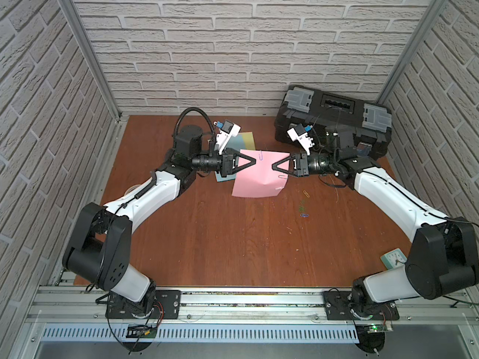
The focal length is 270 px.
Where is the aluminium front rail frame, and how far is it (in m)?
(297, 306), 0.768 m
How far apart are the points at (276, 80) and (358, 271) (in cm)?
75.4
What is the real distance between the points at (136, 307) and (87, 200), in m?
0.490
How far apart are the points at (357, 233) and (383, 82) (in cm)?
64.9
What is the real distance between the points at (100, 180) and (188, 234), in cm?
42.5
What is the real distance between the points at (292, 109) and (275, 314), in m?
0.667
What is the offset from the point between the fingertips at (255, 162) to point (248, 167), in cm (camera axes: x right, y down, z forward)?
-2.1, 1.3, 0.0
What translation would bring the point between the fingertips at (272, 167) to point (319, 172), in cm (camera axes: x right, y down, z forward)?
11.6, 1.0, -5.4
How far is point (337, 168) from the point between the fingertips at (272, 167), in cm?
18.8
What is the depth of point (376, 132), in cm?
93.4
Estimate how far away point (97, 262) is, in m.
0.449
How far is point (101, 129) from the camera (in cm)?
114.1
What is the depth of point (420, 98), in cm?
96.1
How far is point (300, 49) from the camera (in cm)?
102.3
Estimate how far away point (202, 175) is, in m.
0.750
